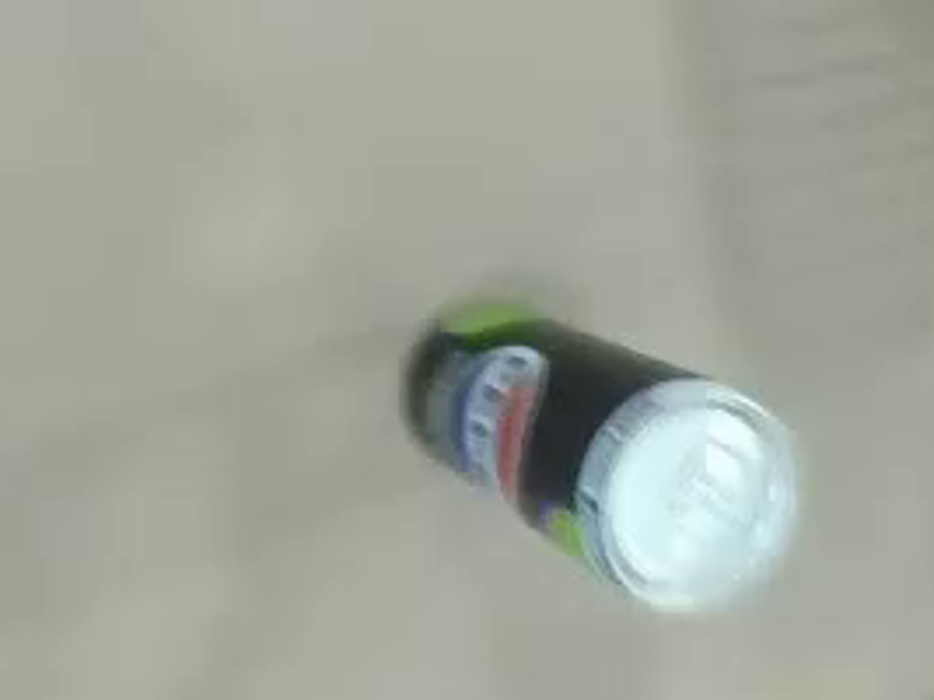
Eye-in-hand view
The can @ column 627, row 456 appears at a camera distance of 292 millimetres.
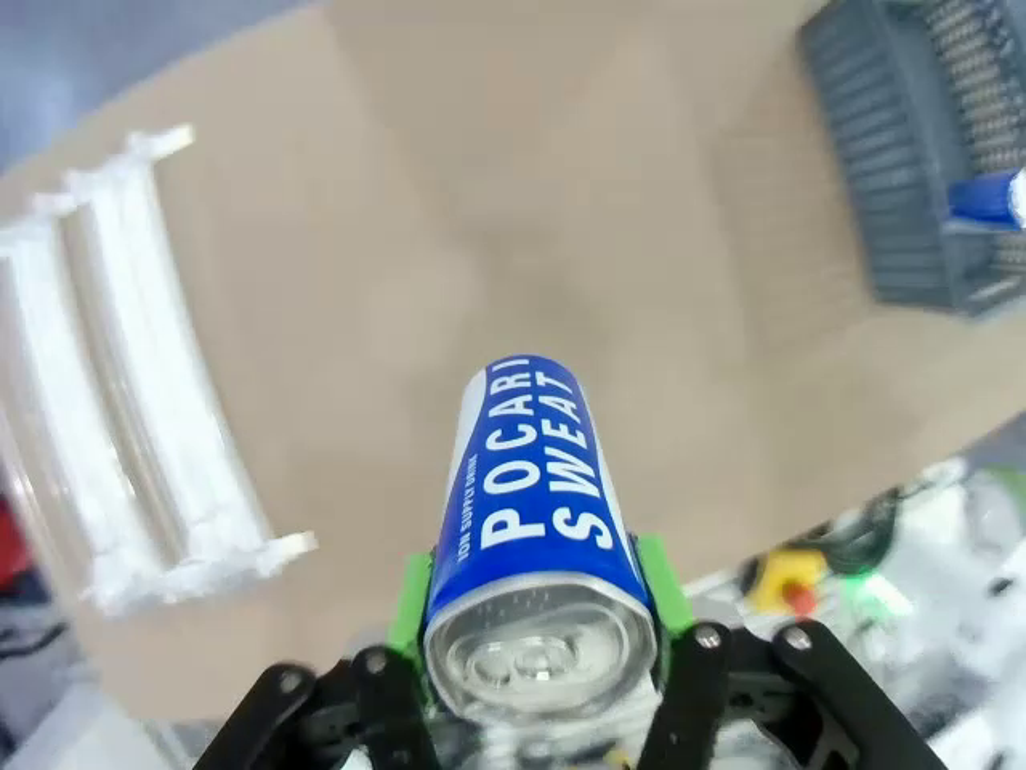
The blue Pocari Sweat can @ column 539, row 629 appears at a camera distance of 117 millimetres.
